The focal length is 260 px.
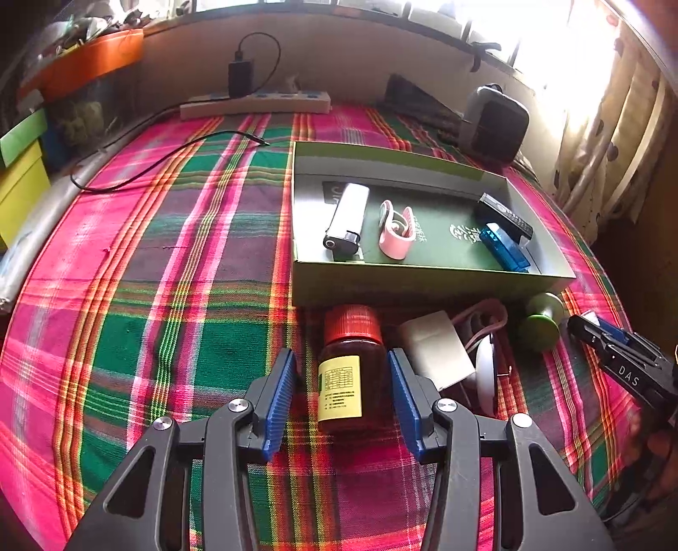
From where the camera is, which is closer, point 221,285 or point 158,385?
point 158,385

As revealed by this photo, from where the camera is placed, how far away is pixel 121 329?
116mm

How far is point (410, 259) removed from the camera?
0.18 meters

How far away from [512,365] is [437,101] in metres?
0.49

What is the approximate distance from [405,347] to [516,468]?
0.08 m

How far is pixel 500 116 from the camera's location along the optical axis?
0.29 m

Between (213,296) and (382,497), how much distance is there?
141 millimetres

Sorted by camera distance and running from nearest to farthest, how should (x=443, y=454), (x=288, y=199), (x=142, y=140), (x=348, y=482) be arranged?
(x=443, y=454) → (x=348, y=482) → (x=288, y=199) → (x=142, y=140)

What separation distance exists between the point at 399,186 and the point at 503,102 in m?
0.28

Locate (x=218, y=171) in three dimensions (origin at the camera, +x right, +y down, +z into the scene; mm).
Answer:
(-118, -115, 218)

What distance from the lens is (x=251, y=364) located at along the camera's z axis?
0.12 m

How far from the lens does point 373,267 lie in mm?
120

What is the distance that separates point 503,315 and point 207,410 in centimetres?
18.0

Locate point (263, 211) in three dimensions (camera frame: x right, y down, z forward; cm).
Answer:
(-5.8, -6.0, 19.1)

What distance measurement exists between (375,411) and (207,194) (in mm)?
208

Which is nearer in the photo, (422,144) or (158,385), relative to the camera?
(158,385)

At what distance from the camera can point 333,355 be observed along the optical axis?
0.362ft

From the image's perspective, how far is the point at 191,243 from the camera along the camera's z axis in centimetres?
16.2

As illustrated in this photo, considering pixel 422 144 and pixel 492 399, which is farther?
pixel 422 144

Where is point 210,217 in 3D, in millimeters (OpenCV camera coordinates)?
(-98, -54, 178)

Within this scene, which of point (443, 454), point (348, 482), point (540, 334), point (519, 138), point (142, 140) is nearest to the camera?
point (443, 454)

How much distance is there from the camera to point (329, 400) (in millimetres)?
100

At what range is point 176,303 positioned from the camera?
0.13 meters
